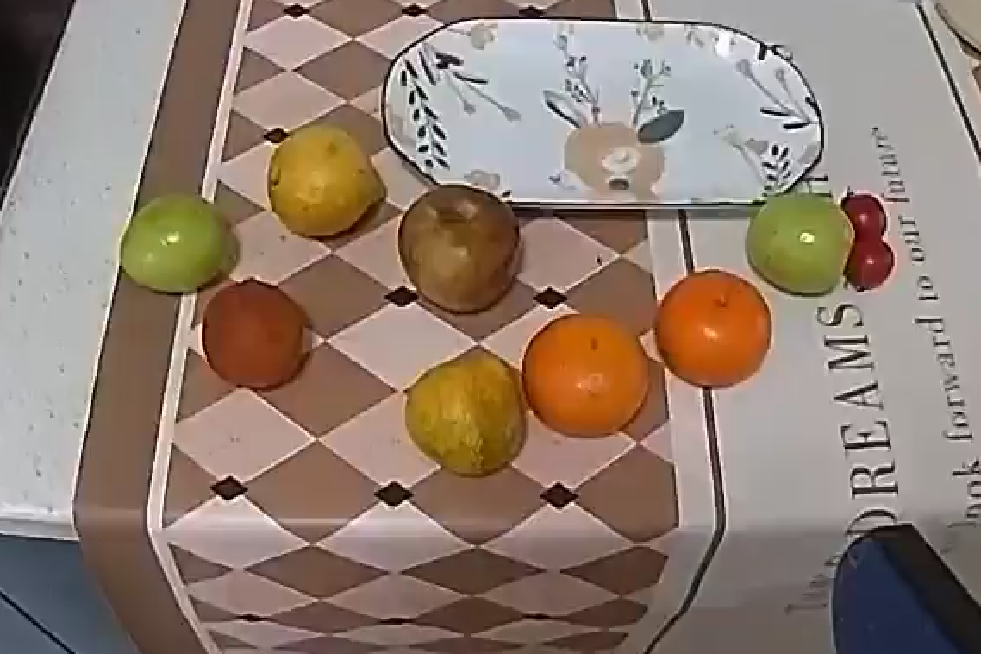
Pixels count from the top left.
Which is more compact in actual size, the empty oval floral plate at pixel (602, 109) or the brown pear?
The brown pear.
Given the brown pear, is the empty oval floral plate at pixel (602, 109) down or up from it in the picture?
Up.
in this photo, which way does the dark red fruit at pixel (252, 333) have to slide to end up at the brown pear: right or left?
Right.
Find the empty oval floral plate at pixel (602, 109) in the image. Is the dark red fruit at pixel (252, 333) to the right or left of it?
Left.
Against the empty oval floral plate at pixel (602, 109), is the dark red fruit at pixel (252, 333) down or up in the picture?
Down.
